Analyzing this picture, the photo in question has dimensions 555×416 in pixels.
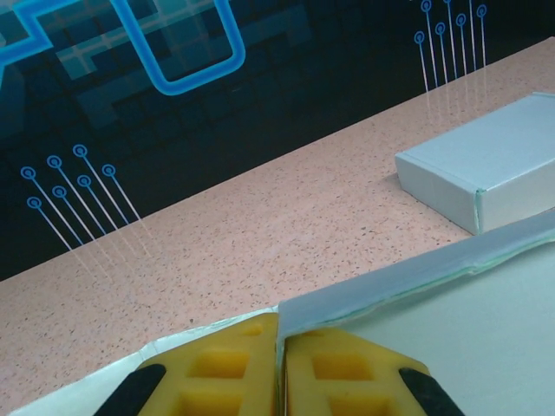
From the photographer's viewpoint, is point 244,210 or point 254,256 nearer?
point 254,256

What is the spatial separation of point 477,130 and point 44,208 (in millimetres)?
539

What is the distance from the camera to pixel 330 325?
8.0cm

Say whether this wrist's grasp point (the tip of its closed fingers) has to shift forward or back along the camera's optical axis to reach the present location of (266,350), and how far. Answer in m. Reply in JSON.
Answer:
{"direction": "back", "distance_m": 0.024}

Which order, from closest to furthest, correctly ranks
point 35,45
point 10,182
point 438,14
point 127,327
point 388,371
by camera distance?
point 388,371, point 127,327, point 35,45, point 10,182, point 438,14

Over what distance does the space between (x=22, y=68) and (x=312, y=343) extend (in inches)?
19.65

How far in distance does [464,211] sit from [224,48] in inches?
14.26

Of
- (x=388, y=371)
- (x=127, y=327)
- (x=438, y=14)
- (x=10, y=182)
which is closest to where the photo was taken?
(x=388, y=371)

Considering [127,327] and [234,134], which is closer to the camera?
[127,327]

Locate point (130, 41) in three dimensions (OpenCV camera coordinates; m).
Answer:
(-0.185, -0.209, 0.421)

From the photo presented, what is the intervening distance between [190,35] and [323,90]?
0.661 ft

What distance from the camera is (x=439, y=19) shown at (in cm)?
50.8

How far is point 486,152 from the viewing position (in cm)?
26.5

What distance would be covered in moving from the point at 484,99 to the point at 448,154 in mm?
239

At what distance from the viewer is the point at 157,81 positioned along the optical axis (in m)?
0.45

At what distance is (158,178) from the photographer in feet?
1.62

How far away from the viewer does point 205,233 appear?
0.40 m

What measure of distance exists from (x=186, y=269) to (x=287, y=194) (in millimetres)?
148

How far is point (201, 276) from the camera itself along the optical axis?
33.0cm

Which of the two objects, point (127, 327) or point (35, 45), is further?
point (35, 45)

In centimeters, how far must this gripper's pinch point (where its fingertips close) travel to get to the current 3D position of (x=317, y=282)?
18.1

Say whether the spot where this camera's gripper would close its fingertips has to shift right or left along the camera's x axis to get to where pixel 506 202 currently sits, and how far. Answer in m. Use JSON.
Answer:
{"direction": "right", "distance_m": 0.160}

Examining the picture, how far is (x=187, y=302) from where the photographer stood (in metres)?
0.30

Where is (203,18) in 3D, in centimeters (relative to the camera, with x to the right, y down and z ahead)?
(-9.5, -24.3, 43.1)

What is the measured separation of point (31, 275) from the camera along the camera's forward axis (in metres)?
0.47

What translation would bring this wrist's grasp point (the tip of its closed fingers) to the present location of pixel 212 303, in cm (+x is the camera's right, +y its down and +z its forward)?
(-5.7, 4.9, 19.7)

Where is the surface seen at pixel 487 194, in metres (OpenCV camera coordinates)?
(0.143, -0.009, 0.228)
